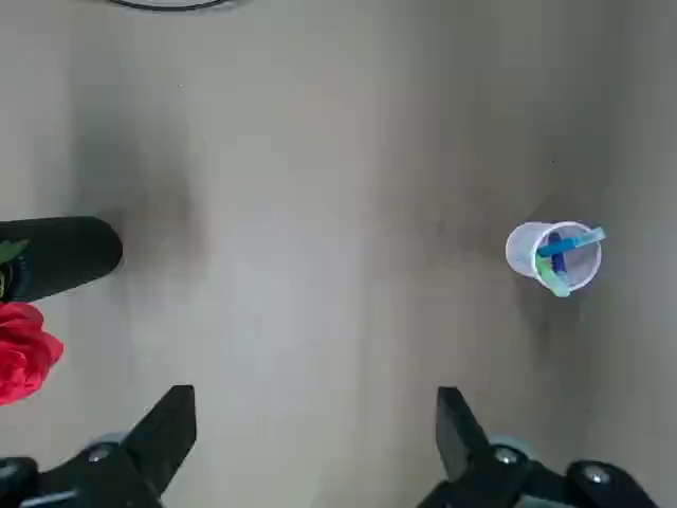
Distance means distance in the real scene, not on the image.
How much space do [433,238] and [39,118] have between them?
59.9cm

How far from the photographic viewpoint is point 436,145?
1.955 ft

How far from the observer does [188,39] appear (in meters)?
0.57

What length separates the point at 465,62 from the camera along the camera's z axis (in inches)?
22.83

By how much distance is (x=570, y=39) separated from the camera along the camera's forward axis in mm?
576

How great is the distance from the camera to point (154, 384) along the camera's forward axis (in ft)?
2.11

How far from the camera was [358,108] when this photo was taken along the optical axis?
58.8 cm

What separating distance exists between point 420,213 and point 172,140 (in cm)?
37.7

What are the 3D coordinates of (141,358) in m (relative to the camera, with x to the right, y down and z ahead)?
(-0.310, 0.153, 0.636)

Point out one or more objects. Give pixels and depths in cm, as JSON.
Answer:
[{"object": "pink cup", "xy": [552, 257], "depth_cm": 56.6}, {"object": "blue pen", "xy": [571, 241], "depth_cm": 53.0}]

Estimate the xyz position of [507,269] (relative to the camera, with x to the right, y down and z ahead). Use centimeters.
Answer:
(25.3, 1.4, 62.2)

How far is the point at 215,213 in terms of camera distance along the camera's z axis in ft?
1.99

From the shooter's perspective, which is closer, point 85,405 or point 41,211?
point 41,211

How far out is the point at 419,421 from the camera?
65.4 cm

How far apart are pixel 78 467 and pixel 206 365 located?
578mm

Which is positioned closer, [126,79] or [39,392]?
[126,79]

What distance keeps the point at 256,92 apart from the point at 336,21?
0.15 meters
